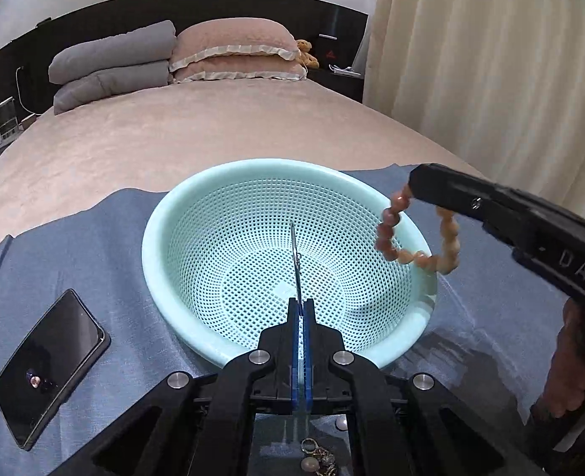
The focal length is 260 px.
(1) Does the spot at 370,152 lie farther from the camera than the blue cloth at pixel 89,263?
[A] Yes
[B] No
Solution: [A] Yes
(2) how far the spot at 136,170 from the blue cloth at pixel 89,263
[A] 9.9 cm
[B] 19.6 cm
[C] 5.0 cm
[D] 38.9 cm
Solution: [B] 19.6 cm
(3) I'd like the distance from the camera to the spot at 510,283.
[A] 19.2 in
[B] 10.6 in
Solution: [B] 10.6 in
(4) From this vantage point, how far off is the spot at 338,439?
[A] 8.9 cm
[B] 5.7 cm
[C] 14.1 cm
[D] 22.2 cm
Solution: [C] 14.1 cm
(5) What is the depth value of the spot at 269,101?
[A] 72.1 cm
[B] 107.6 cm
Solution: [A] 72.1 cm
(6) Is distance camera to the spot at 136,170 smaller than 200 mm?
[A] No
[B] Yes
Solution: [A] No
